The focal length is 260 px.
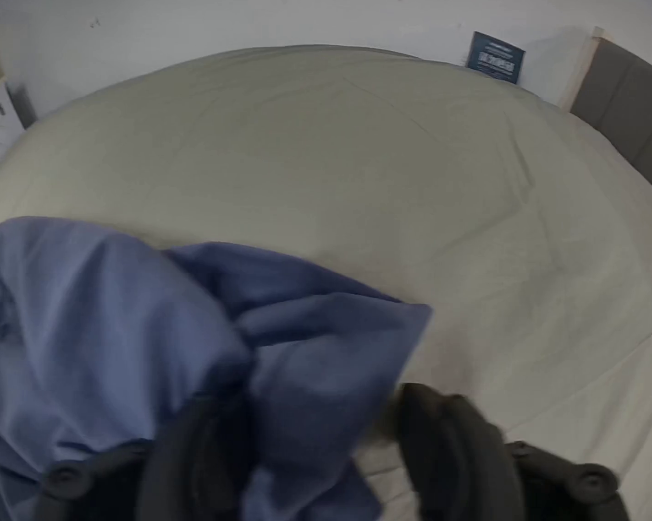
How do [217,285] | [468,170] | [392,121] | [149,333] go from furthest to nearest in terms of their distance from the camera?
[392,121], [468,170], [217,285], [149,333]

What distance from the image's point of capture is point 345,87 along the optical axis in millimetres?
311

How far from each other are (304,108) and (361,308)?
249 mm

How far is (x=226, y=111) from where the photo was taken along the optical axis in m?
0.274

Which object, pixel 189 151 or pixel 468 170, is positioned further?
pixel 189 151

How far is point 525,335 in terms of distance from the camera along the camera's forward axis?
4.82 inches

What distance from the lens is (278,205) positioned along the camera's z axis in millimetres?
178

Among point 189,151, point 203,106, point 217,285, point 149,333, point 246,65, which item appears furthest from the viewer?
point 246,65

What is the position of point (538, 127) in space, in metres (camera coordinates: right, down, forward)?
(0.323, -0.212, 0.279)

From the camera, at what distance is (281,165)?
204mm

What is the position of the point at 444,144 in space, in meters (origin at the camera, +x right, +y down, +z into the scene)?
(0.115, -0.117, 0.225)

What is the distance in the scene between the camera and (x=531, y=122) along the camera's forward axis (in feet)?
0.944

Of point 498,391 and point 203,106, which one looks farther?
point 203,106

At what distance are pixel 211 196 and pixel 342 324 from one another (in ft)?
0.466

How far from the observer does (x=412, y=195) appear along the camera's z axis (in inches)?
7.19

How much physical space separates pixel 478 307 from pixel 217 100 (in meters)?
0.391

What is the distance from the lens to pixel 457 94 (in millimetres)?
319

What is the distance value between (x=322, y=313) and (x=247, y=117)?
0.815 feet

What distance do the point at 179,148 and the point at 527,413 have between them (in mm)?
360

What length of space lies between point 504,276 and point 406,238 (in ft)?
0.234

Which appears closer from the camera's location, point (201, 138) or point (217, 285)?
point (217, 285)

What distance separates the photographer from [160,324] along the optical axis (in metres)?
0.100

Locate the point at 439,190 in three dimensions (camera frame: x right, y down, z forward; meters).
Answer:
(0.088, -0.056, 0.186)
